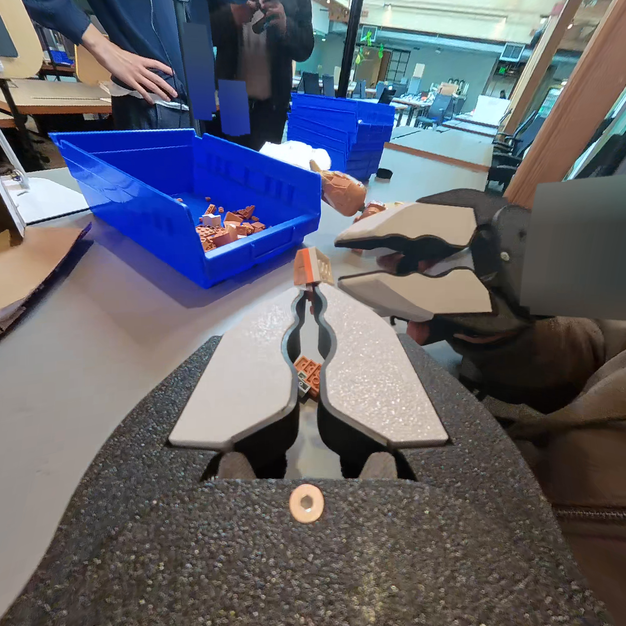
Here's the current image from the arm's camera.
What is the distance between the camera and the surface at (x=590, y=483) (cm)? 17.6cm.
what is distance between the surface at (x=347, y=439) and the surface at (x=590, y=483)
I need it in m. 0.206m.
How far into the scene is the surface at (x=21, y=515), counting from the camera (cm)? 15.7cm.
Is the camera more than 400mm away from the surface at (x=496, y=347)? No.
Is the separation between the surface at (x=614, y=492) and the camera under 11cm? No.
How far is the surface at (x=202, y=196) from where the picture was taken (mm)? 525mm.
